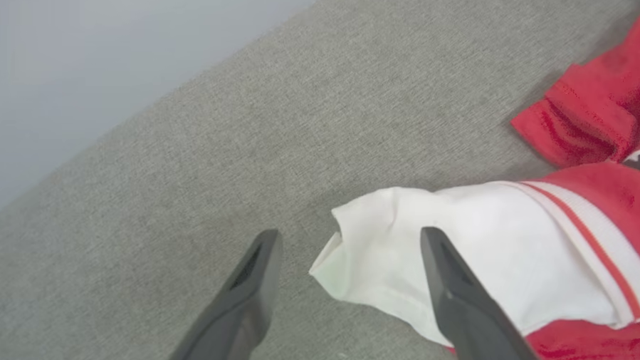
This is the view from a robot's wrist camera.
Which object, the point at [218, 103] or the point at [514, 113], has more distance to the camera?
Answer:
The more distant is the point at [218, 103].
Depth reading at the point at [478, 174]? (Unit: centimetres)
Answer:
I'd estimate 19.6 centimeters.
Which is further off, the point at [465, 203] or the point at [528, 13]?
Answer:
The point at [528, 13] is further.
